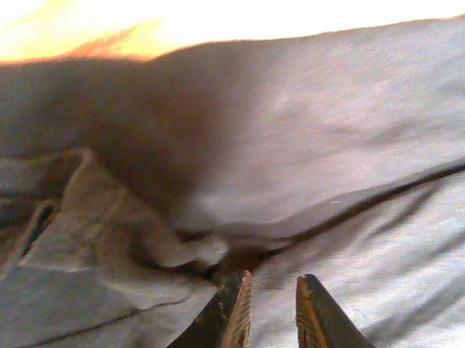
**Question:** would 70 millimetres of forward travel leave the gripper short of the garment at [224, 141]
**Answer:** no

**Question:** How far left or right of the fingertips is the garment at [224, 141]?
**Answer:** It's 0.018 metres left.

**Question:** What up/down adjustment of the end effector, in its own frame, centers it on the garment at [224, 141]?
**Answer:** You'd move 0.033 metres up.

